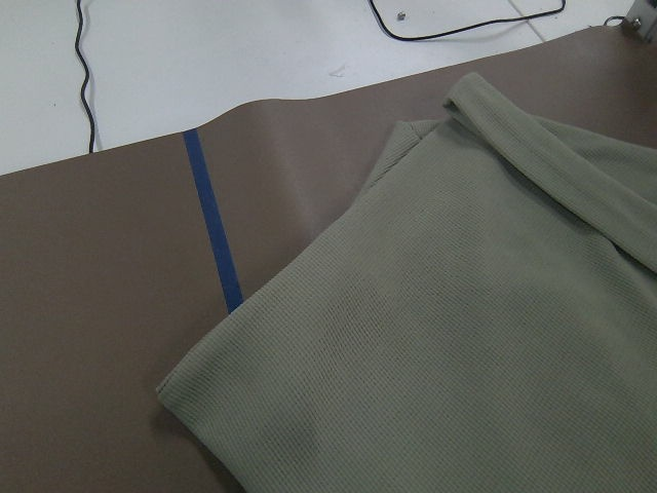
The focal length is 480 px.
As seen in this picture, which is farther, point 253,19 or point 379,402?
point 253,19

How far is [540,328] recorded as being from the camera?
0.271 metres

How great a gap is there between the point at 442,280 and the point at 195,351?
0.147 meters

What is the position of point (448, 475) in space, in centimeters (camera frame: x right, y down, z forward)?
(5.8, 11.1, 23.5)

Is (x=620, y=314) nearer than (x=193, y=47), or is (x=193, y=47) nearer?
(x=620, y=314)

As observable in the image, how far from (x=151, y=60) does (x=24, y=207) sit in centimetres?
28.9

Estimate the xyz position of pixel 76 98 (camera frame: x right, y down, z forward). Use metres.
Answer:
(-0.267, -0.160, 0.504)

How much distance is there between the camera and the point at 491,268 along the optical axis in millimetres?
290

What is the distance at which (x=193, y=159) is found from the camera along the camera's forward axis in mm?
330

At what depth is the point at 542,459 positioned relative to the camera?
237mm

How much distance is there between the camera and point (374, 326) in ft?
0.884

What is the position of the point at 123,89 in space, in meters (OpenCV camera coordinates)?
(-0.220, -0.171, 0.511)

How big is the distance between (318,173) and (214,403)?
0.529 feet

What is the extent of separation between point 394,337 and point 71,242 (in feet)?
0.681

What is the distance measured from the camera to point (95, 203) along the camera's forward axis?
1.027 ft

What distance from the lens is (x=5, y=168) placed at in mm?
457

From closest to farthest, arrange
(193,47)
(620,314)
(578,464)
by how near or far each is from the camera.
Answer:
(578,464), (620,314), (193,47)

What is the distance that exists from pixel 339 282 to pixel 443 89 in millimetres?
188

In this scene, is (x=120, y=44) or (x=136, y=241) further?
(x=120, y=44)

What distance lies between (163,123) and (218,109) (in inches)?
2.24

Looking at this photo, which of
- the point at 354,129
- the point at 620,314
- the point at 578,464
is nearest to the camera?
the point at 578,464

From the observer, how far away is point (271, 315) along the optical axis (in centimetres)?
25.9

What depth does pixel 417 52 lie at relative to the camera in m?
0.542
